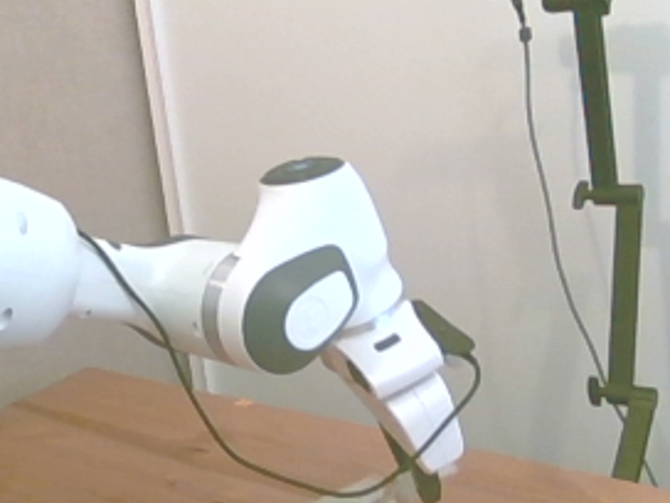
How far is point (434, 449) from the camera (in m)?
0.76
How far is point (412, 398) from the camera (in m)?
0.76
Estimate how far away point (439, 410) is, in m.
0.76
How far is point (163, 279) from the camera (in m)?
0.77
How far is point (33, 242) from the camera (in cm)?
55.6
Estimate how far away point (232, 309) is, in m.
0.70
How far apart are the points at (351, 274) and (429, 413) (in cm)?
12.8
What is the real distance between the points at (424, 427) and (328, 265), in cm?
15.4
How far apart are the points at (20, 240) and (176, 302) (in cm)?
22.4
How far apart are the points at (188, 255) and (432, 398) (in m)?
0.22
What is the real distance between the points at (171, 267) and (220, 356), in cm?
8.4
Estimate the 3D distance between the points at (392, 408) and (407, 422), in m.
0.02
